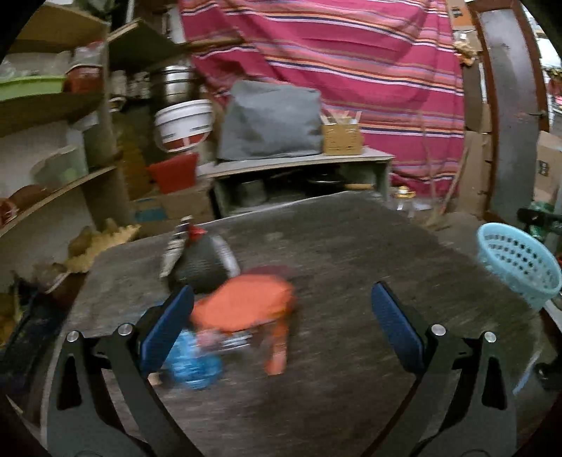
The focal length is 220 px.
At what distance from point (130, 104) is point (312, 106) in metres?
0.913

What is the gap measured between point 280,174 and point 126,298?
2.699 ft

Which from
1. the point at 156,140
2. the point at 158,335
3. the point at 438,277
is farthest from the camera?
the point at 156,140

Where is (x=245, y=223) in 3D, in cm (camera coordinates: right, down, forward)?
(-8.0, -0.3, 47.7)

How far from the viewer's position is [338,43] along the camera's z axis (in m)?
0.881

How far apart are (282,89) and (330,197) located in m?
0.567

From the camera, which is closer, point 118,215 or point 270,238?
point 270,238

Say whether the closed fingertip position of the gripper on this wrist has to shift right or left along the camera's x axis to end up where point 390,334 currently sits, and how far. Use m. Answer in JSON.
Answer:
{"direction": "right", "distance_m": 0.049}

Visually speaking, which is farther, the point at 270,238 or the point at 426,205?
the point at 426,205

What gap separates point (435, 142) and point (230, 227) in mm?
1494

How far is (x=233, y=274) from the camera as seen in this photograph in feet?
1.011

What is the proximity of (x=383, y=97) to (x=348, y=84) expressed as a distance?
0.235m

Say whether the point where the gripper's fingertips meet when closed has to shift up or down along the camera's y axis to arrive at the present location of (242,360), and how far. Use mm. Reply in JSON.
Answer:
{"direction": "down", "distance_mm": 109}

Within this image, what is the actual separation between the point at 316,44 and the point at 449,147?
3.853 ft

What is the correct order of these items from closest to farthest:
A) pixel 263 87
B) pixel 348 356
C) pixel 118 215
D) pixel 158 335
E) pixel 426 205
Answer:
pixel 158 335
pixel 348 356
pixel 118 215
pixel 263 87
pixel 426 205

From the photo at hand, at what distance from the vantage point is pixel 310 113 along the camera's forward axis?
809 millimetres

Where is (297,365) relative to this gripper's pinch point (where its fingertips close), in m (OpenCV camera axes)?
(0.017, 0.106, 0.053)

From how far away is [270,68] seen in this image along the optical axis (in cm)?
95.6

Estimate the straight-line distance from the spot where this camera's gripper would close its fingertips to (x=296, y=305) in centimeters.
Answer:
14.7

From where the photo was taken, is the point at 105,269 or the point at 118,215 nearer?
the point at 105,269

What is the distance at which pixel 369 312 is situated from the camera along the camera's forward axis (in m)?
0.229

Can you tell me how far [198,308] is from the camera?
0.218 m

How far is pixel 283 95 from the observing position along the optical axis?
2.595 feet

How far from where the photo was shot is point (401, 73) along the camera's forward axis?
963 mm

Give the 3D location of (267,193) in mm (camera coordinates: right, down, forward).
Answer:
(-64, -147, 1020)

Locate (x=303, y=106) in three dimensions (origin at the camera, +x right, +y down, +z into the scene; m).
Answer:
(0.090, -0.486, 0.798)

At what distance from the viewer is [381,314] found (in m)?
0.092
